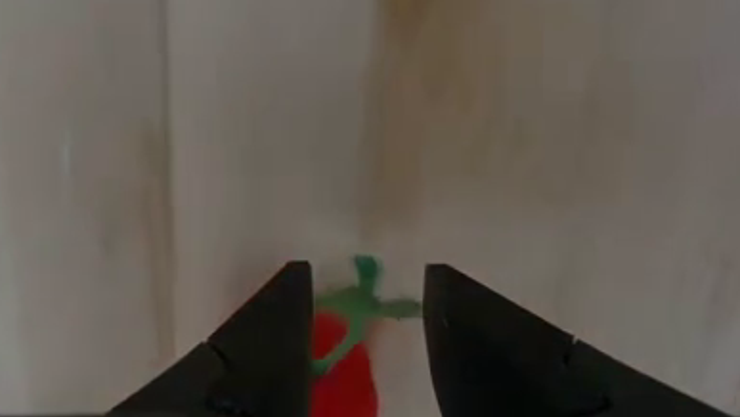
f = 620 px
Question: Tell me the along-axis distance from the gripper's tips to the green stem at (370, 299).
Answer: 0.041 meters

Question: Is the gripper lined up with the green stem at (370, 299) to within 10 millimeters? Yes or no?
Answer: no

